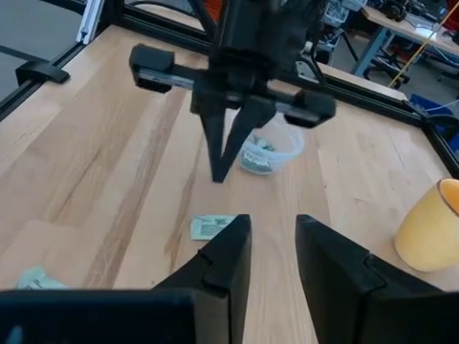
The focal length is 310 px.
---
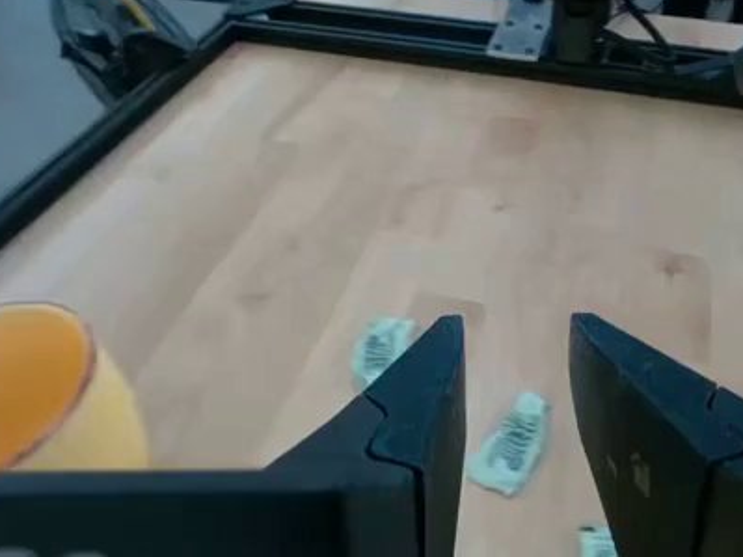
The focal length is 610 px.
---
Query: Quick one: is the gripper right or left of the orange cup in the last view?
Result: right
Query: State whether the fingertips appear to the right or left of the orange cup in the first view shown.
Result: left
